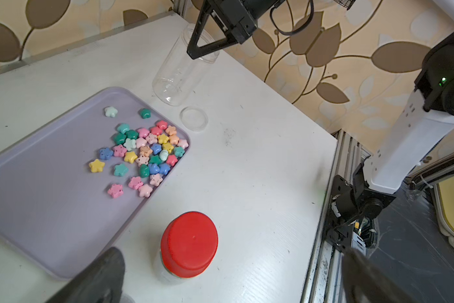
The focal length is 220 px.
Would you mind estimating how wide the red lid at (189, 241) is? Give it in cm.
7 centimeters

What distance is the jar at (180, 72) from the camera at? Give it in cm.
37 centimeters

